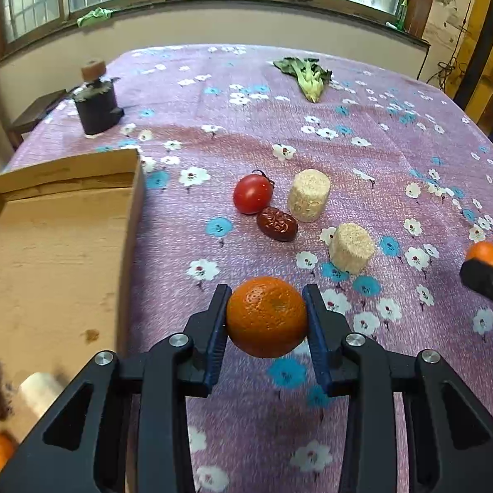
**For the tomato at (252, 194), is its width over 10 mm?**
Yes.

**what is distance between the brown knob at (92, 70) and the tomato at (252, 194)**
approx 260 mm

